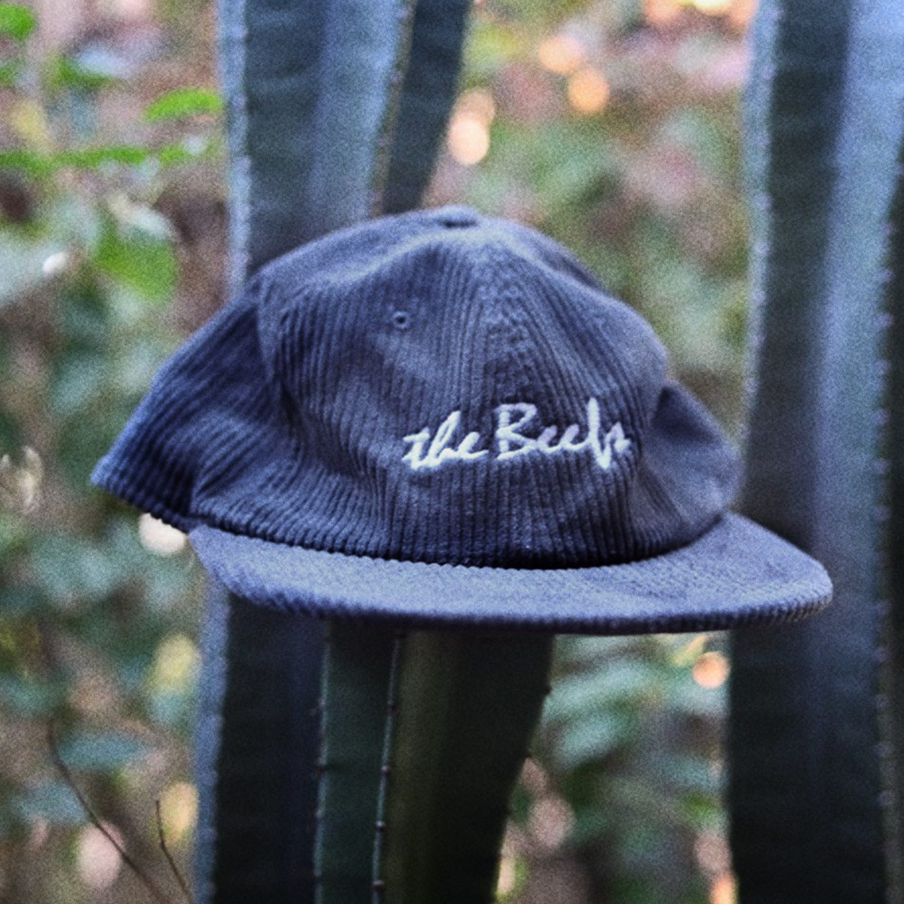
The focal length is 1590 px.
[INFO] the embroidered script logo at (x=514, y=438) distance from the cap brim at (x=538, y=596): 57 mm
[INFO] dist the spot at pixel (x=330, y=409) to the corduroy cap at (x=450, y=447): 43 mm
[INFO] the embroidered script logo depth (from camera): 466 mm
[INFO] the corduroy cap at (x=450, y=447) camera depth: 467 mm
[INFO] the spot at pixel (x=330, y=409) camera distance: 486 mm
[INFO] the spot at pixel (x=866, y=480) to the spot at pixel (x=438, y=84) dist: 218 mm
